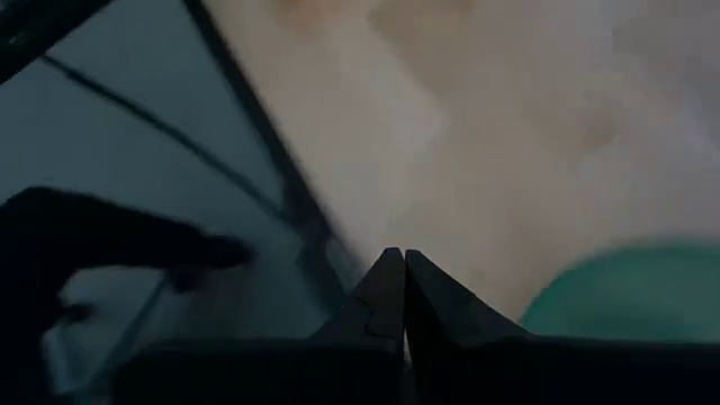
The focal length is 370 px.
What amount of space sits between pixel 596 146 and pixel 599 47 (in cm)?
7.7

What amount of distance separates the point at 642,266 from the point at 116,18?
536 mm

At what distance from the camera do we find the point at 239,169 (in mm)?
317

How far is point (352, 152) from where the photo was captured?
11.61 inches

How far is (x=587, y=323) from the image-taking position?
0.752 feet

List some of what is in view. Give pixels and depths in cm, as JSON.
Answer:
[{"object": "green bowl", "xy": [630, 298], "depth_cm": 22.7}]

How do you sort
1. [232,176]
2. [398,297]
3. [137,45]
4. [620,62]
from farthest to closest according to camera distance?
[137,45] > [232,176] > [620,62] > [398,297]

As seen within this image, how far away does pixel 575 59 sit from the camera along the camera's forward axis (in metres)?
0.268

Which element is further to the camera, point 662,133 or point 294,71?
point 294,71

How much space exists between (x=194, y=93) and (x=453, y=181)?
256mm

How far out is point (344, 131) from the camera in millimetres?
301

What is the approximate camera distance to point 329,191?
11.50 inches

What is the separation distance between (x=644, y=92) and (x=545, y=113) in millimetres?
65

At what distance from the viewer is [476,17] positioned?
295mm

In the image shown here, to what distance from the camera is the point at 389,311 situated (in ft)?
0.227

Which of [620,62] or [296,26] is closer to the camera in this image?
[620,62]

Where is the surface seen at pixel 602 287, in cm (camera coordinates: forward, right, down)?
(23.2, 15.4, 5.3)

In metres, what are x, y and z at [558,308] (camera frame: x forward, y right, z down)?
(0.235, 0.127, 0.067)
